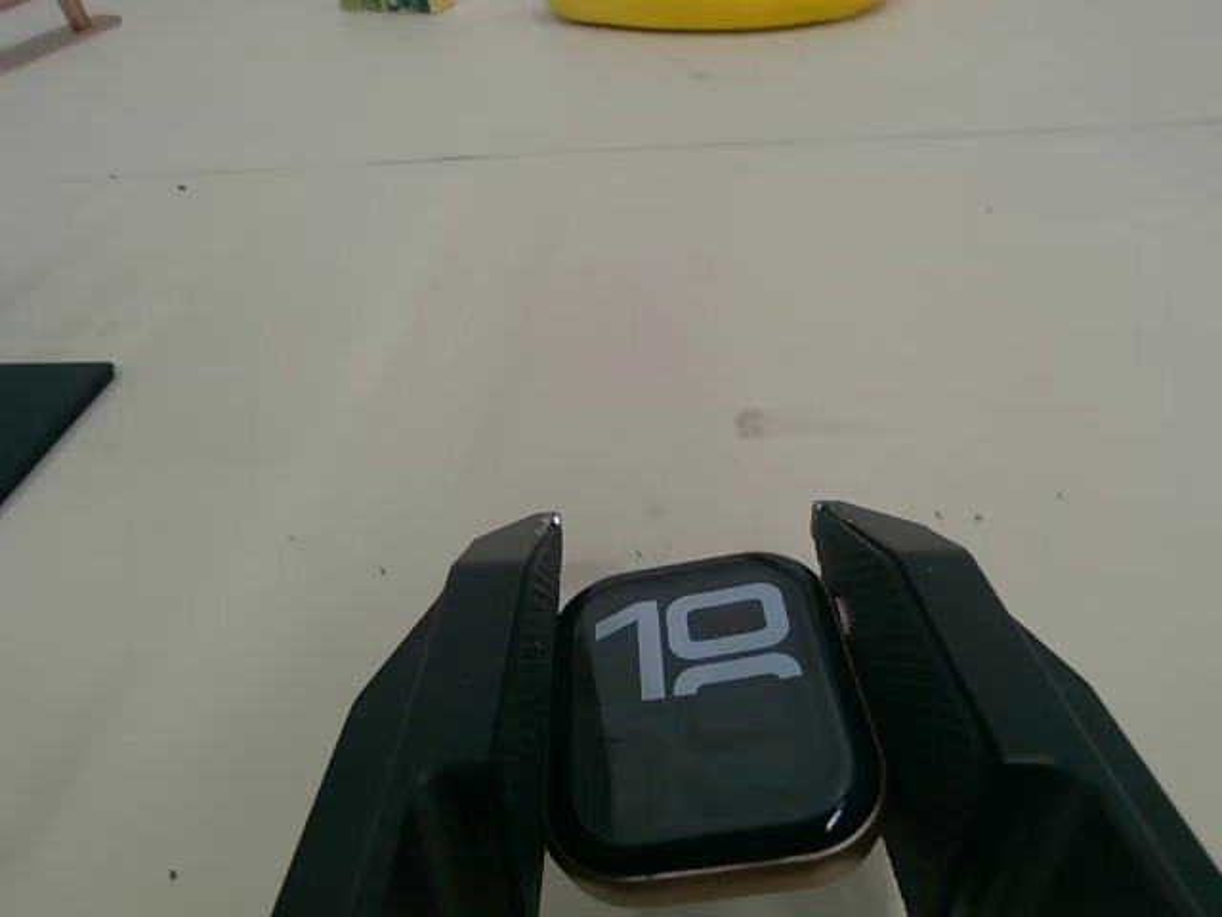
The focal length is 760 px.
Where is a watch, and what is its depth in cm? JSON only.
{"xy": [713, 723], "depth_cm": 7.9}
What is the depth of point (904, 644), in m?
0.073
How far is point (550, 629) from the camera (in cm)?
9.1
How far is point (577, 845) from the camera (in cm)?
7.3
